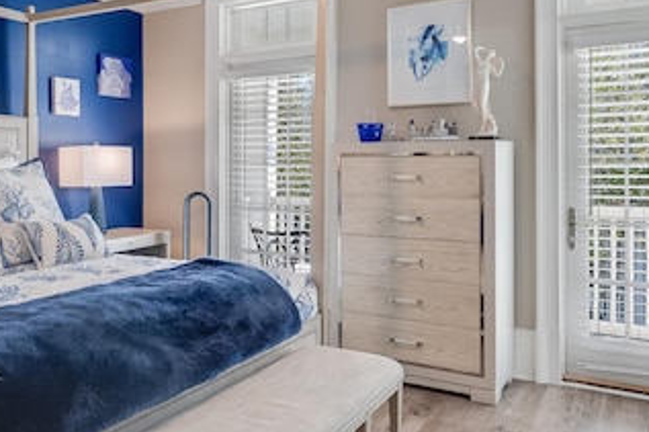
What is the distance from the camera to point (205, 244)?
181 inches

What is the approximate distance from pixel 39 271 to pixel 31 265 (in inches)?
6.9

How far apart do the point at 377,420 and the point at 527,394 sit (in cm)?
87

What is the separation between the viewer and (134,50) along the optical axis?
471cm

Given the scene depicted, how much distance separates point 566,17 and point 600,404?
2001 millimetres

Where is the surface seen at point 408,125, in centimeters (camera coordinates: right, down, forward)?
(51, -55, 376)

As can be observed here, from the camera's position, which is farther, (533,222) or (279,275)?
(533,222)

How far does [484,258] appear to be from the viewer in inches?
126

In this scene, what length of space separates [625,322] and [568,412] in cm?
61

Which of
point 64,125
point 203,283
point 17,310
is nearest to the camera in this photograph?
point 17,310

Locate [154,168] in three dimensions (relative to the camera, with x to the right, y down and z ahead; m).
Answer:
(-1.32, -0.37, 4.81)

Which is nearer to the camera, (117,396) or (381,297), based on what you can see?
(117,396)

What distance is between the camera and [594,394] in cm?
334

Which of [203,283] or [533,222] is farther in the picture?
[533,222]

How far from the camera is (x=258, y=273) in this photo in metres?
2.63

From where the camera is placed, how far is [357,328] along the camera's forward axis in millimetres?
3583

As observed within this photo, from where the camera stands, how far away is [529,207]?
11.3 ft

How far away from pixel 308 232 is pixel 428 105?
3.94ft

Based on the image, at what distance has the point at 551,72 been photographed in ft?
10.8

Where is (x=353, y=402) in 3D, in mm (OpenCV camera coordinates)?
(91, 593, 2039)

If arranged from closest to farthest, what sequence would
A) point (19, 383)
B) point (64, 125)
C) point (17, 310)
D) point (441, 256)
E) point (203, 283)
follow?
1. point (19, 383)
2. point (17, 310)
3. point (203, 283)
4. point (441, 256)
5. point (64, 125)

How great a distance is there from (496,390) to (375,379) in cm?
125

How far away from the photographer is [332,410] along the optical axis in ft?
6.40
